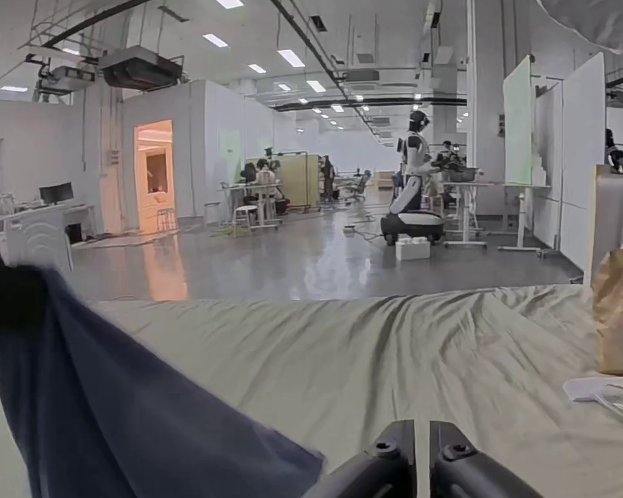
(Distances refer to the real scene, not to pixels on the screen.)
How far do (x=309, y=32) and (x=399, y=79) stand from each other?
2.173 meters

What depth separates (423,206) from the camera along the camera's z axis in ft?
15.350

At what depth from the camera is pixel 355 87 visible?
7180 millimetres

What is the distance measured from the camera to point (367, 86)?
23.206 ft

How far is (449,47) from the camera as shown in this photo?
6.029 m

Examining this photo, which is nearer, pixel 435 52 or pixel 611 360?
pixel 611 360

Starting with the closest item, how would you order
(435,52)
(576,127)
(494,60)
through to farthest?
1. (576,127)
2. (494,60)
3. (435,52)

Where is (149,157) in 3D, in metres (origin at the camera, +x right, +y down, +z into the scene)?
(-3.552, -1.903, 7.269)

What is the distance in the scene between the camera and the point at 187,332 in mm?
897

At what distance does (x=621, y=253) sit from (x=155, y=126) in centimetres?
807.4

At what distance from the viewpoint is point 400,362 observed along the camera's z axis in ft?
2.095

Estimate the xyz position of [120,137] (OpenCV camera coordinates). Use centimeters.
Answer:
(-426.5, -235.4, 712.0)

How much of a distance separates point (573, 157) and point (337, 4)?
5790 mm

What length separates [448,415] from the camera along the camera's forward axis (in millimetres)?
462

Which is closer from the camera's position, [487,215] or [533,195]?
[533,195]

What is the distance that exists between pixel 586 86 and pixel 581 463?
9.605ft

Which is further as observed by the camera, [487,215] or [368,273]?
[487,215]

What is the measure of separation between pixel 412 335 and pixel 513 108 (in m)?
4.066

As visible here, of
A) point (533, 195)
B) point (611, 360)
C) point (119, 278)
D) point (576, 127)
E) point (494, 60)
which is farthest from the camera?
point (494, 60)

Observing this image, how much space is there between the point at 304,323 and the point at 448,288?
1.916 meters

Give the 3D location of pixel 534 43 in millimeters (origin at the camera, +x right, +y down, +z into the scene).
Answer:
(3581, -3768, 4821)

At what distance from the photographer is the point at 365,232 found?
4868 millimetres

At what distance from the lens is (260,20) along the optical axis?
643.1cm
